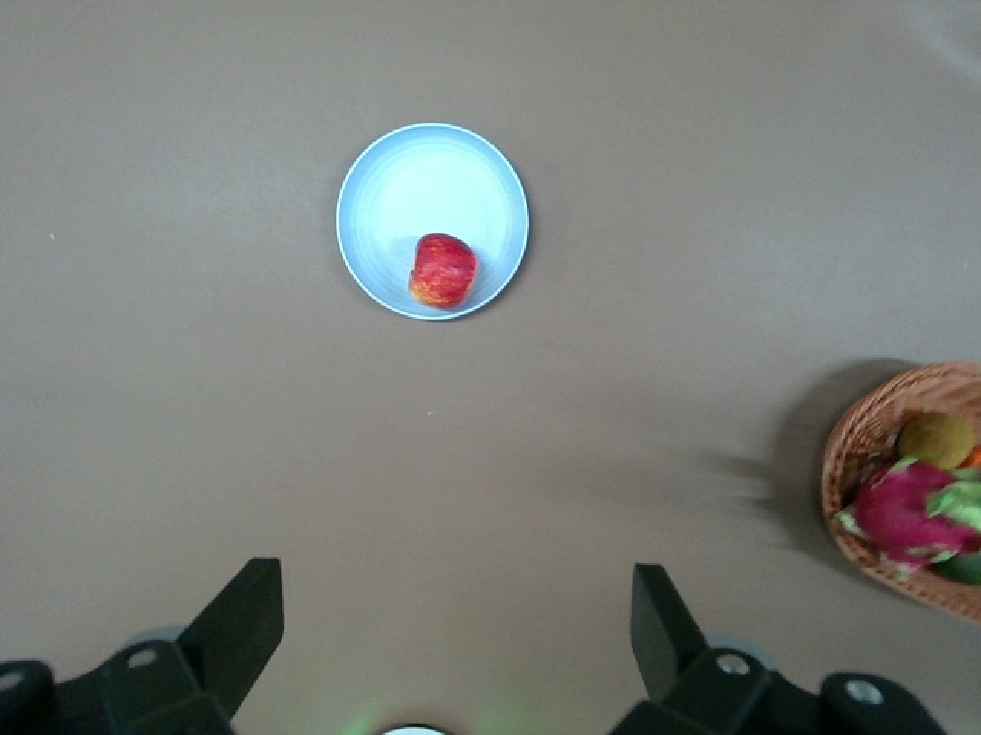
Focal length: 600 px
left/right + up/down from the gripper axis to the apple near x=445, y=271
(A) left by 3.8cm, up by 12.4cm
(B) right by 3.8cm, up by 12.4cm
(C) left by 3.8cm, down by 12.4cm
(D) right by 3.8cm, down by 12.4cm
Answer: (A)
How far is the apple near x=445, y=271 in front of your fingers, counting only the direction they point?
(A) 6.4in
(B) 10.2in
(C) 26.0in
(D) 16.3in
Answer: (D)
